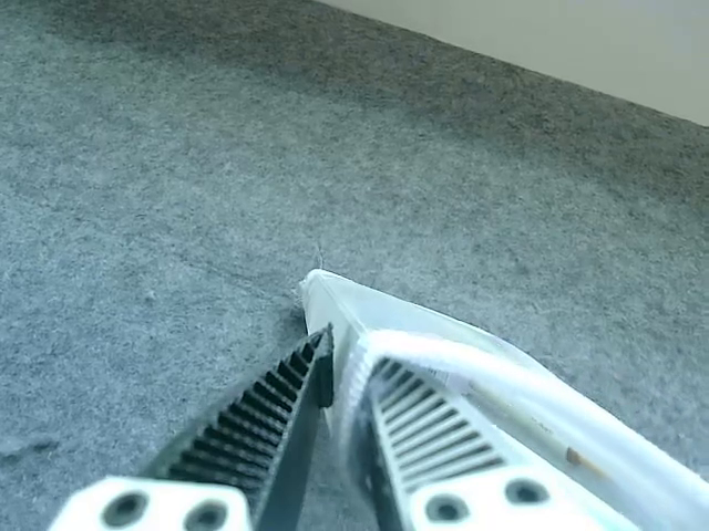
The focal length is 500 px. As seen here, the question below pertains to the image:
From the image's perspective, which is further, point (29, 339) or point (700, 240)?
point (700, 240)

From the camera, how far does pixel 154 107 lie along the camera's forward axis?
1.260 ft

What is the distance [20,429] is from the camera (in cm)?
26.1

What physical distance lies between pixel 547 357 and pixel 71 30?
452mm

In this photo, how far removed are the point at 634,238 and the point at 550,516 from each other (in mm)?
343

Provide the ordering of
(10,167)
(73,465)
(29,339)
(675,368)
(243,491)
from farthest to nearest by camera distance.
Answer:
(10,167)
(675,368)
(29,339)
(73,465)
(243,491)

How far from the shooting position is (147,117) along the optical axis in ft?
1.24

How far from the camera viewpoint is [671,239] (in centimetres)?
36.3

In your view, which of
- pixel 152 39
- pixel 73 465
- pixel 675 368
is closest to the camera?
pixel 73 465

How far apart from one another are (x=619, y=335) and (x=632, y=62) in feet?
0.79

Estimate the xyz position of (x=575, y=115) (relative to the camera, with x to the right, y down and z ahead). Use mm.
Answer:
(185, -125, 421)

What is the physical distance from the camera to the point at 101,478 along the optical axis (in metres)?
0.25

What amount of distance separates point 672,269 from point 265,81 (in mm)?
337

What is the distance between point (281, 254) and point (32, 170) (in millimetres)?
184

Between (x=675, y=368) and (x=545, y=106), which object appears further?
(x=545, y=106)

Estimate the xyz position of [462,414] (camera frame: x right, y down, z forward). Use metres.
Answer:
(0.021, 0.029, 0.096)

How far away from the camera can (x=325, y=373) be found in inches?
4.86

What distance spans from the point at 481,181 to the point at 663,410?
18.9cm

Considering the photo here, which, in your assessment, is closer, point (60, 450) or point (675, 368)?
point (60, 450)

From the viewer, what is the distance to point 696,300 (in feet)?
1.11

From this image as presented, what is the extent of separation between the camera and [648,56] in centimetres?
40.6

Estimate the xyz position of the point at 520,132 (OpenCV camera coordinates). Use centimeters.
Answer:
(13.4, -10.7, 40.5)

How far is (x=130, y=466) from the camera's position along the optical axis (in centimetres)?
25.6
